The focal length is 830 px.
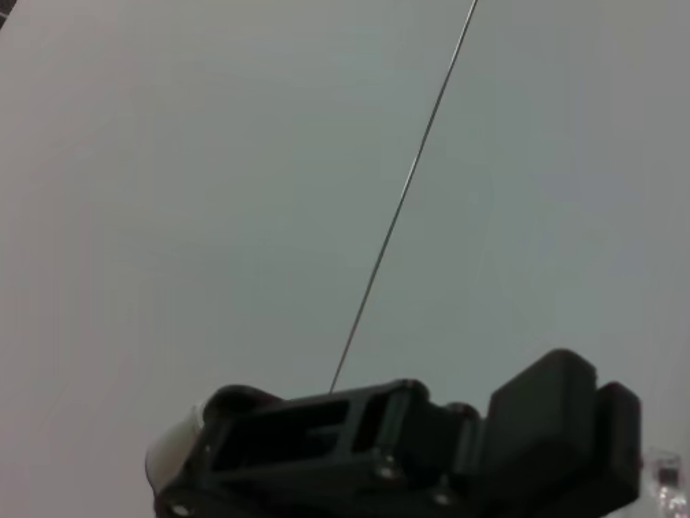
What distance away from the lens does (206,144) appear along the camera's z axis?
687 millimetres

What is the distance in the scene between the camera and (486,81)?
774 mm

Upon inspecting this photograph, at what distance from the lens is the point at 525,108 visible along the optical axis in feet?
2.545

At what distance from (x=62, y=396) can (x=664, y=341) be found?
0.497 metres

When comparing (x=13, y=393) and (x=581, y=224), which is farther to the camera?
(x=581, y=224)

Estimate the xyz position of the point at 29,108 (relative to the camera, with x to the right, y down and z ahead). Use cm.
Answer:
(-24.3, -11.6, 66.3)

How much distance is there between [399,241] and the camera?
0.701m

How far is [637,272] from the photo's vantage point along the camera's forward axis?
74.0 cm

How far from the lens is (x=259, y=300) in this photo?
0.652m

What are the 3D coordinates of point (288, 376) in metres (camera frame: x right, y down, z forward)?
(-0.043, 0.090, 0.635)

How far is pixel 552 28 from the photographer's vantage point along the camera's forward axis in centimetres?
79.5

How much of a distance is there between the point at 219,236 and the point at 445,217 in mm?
196

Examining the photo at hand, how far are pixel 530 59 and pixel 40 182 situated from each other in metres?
0.449

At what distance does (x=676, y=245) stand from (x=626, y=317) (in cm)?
9.7

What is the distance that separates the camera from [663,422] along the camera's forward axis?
0.692m

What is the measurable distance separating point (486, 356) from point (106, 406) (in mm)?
296

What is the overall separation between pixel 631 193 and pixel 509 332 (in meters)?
0.198

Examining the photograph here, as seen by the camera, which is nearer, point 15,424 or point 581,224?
point 15,424

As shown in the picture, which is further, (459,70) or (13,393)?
(459,70)

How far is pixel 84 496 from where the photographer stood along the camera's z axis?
590 millimetres

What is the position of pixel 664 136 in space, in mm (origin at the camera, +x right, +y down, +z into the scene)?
(312, -120, 800)
